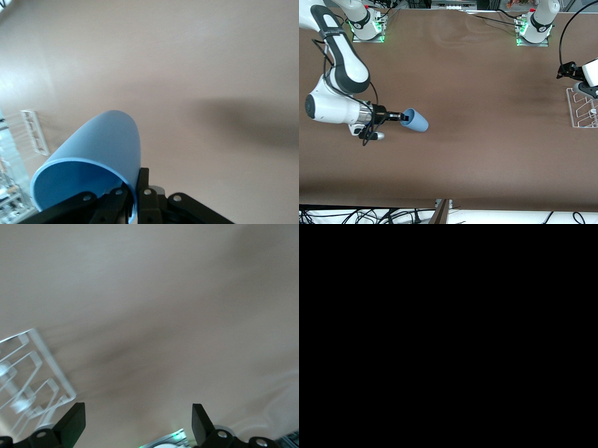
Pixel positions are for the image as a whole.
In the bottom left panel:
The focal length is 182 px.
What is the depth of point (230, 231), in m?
0.481
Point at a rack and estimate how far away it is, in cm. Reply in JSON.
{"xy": [33, 378], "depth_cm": 49.7}
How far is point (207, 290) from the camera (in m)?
0.518
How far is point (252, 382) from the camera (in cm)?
64.6
